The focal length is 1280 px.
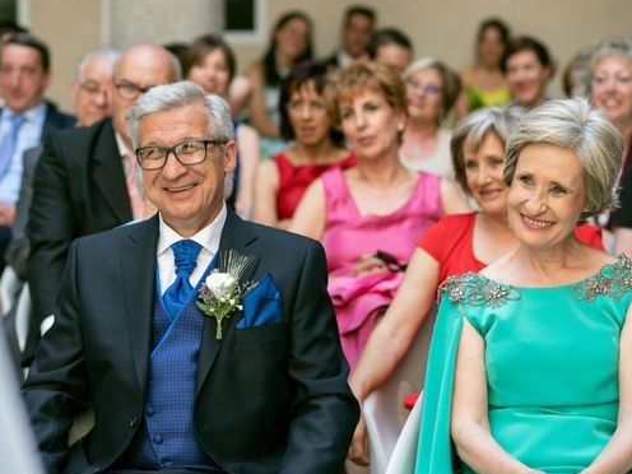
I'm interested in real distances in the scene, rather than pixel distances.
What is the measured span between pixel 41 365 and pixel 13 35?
4.51 meters

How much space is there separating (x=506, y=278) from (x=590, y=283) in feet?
0.77

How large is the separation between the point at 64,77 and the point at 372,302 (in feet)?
22.1

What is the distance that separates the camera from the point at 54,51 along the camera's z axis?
35.7 feet

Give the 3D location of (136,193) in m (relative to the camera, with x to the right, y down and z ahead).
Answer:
(-0.71, -0.17, 5.10)

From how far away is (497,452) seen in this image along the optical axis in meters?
3.26

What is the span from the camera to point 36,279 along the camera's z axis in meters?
4.88

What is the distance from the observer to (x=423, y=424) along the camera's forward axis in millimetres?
3402

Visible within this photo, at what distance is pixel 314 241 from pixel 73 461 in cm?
91

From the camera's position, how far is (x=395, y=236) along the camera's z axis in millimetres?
5192

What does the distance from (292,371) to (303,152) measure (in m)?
2.88

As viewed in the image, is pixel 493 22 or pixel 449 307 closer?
pixel 449 307

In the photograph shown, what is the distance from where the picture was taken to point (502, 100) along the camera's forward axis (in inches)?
373

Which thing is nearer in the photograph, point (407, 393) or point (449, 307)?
point (449, 307)

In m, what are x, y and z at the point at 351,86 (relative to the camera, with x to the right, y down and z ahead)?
(0.15, -0.64, 5.42)

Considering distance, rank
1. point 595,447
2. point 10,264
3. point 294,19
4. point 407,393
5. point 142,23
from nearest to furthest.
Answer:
point 595,447, point 407,393, point 10,264, point 142,23, point 294,19

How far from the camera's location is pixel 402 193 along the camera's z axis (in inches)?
209

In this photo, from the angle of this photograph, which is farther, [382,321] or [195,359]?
[382,321]

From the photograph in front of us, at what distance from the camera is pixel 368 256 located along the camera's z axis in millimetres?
5113

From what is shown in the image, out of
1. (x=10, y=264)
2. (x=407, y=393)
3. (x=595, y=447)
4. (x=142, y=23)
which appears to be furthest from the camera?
(x=142, y=23)

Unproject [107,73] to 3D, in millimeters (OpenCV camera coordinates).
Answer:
(-1072, -843, 6605)

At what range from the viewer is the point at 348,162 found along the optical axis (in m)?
6.15

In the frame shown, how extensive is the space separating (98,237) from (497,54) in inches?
274
